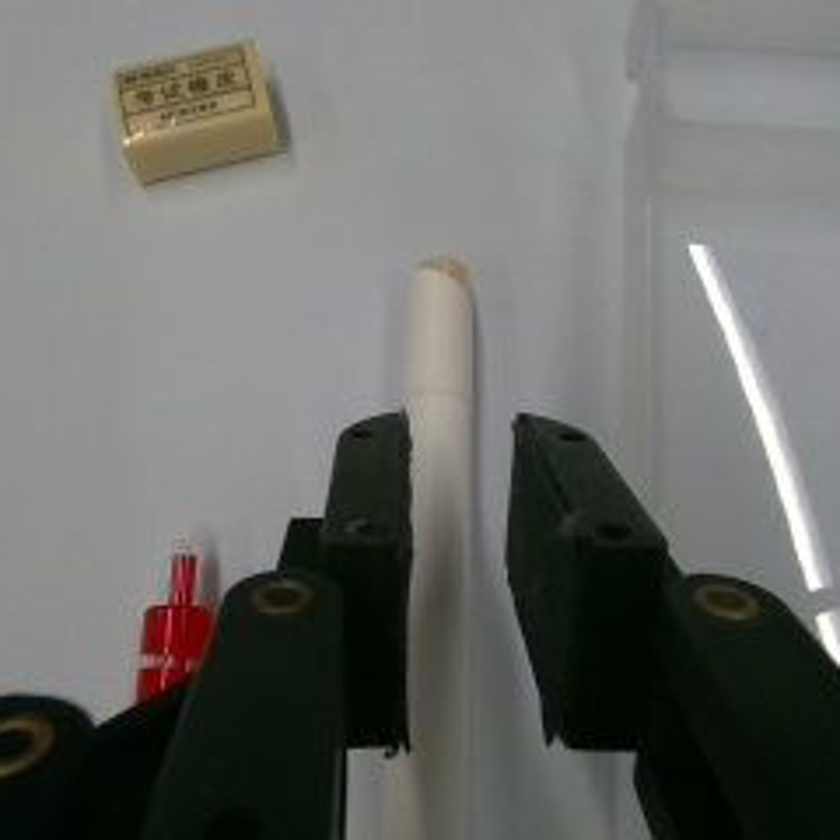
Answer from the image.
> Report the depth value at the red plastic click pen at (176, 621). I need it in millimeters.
The camera is 123 mm from the red plastic click pen at (176, 621).
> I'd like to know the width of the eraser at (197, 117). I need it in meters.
roughly 0.031 m
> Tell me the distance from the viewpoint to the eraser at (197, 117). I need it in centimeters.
It's 15.7 cm away.
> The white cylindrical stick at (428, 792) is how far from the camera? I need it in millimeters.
Roughly 99 mm.
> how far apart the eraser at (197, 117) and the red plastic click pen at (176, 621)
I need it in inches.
I get 4.0 in.
